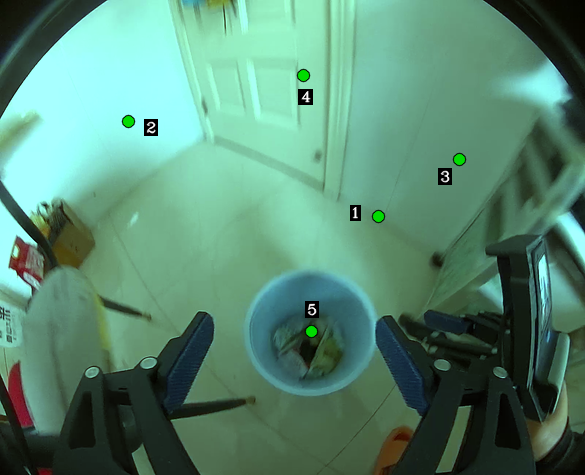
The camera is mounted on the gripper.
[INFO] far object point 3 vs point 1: point 1
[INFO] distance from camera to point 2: 0.818 m
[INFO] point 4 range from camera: 0.575 m
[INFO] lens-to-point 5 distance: 0.611 m
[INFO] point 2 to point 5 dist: 1.300 m
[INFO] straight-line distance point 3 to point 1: 0.418 m
